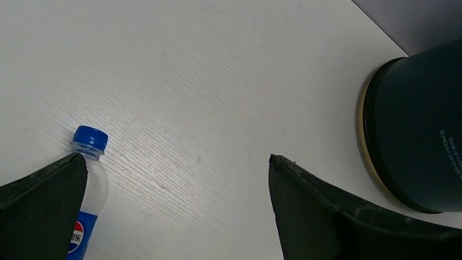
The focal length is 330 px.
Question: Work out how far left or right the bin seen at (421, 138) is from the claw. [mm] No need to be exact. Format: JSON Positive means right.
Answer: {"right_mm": 280}

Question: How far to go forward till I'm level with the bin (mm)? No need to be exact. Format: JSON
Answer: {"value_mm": 151}

